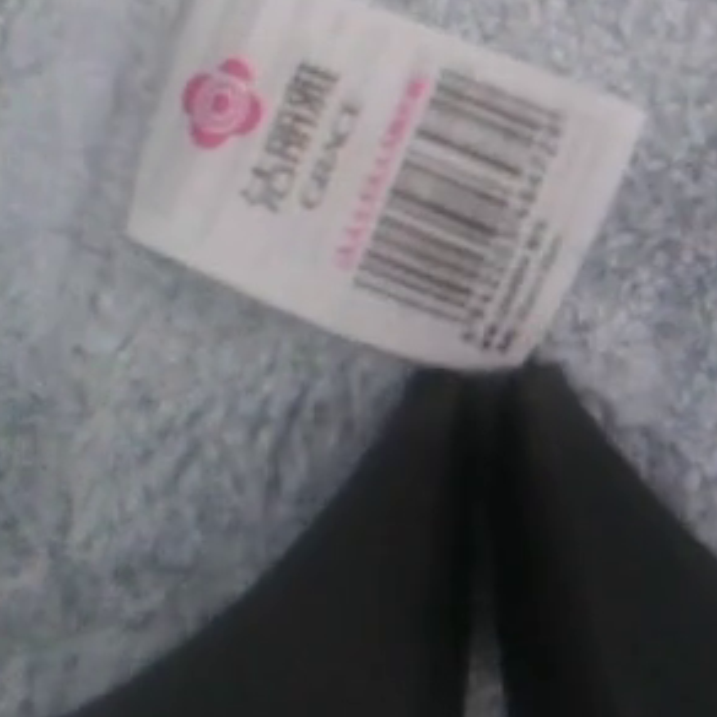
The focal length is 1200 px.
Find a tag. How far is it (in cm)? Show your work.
Pixel: (403, 187)
Endpoints: (163, 96), (583, 256)
Size in the image = sqrt((583 - 163)^2 + (256 - 96)^2) = 449 px
True size ≈ 4.5 cm
Depth = focal length * true size / size in the image = 1200 * 4.5 / 449 = 12.0 cm
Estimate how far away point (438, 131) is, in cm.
12.3
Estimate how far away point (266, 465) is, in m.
0.121
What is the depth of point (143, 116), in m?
0.122
